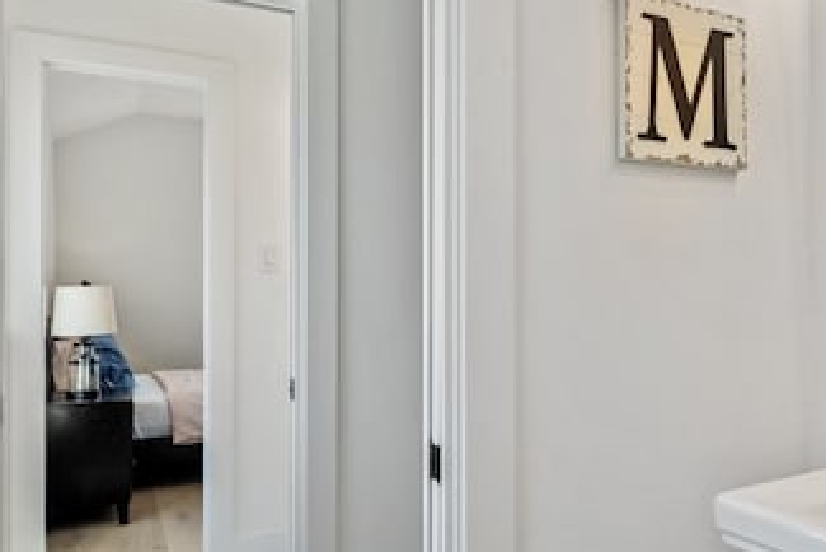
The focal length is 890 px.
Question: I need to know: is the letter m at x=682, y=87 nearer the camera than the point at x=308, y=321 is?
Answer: yes

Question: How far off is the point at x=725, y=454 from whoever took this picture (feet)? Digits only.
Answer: 4.7

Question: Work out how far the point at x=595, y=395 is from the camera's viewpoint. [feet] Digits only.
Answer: 4.2

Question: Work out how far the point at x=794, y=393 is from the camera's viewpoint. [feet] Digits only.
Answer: 4.9

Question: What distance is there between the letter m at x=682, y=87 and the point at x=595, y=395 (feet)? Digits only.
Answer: 1.6

